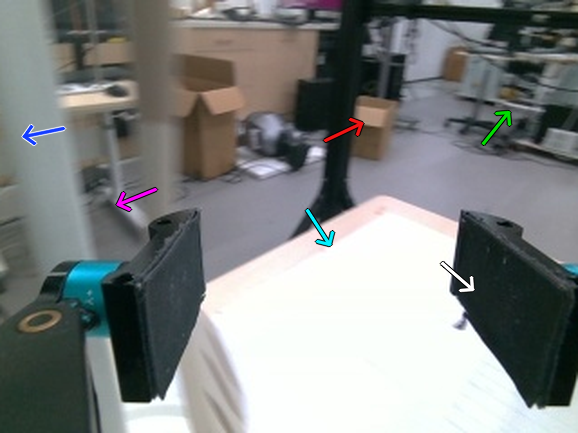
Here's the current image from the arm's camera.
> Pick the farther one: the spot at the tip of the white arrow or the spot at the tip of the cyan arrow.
the spot at the tip of the cyan arrow
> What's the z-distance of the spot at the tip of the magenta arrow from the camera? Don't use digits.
six feet
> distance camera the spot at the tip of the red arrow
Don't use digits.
nine feet
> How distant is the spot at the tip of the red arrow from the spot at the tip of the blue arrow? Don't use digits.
nine feet
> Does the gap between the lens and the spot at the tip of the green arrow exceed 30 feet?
no
